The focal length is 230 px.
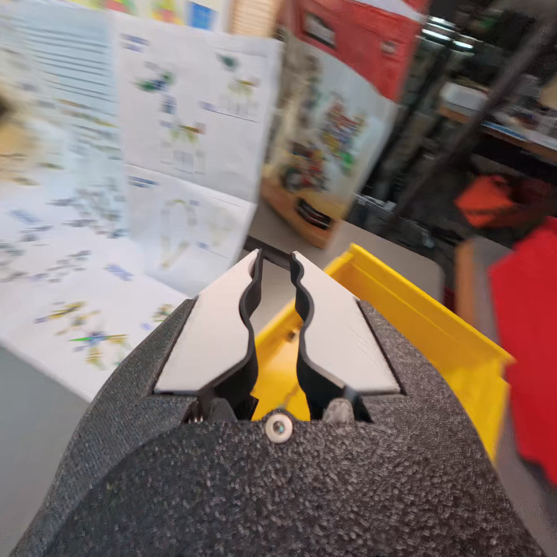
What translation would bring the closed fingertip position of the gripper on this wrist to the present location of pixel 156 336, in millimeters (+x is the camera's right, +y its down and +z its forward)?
(-41, 34, -74)

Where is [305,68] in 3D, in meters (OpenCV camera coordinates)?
(0.034, -0.264, 0.294)

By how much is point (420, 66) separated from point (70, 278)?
3202 mm

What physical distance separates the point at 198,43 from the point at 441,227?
6.475ft

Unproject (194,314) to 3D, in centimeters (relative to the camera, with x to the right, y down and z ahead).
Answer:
(-3.2, 1.4, 8.8)

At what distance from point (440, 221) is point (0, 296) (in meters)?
2.199

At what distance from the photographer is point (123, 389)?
63 millimetres

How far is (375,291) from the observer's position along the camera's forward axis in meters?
0.318

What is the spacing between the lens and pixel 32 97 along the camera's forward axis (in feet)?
1.198

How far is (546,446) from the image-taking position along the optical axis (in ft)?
0.717

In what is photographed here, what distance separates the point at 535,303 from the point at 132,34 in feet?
1.773

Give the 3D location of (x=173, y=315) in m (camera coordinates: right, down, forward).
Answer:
(-0.039, 0.014, 0.088)

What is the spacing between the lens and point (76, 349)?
27.2cm

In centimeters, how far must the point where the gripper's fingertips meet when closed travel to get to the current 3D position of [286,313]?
9.6

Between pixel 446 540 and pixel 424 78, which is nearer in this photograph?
pixel 446 540

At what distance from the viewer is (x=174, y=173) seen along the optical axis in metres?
0.298

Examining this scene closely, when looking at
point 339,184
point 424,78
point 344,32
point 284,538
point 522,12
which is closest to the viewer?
point 284,538

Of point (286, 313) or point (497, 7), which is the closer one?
point (286, 313)

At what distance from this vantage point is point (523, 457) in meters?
0.235

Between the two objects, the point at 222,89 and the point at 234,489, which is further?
the point at 222,89

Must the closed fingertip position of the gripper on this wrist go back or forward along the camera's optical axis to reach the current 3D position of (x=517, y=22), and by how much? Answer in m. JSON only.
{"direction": "forward", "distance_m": 1.861}

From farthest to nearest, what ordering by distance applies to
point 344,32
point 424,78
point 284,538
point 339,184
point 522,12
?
point 522,12
point 424,78
point 339,184
point 344,32
point 284,538

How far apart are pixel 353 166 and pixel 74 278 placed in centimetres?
39.4

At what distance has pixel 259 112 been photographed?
0.237 m

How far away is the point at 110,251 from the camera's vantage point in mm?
349

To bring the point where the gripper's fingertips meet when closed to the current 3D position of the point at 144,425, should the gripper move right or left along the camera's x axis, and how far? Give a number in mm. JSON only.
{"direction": "left", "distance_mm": 32}

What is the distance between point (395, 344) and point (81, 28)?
0.430m
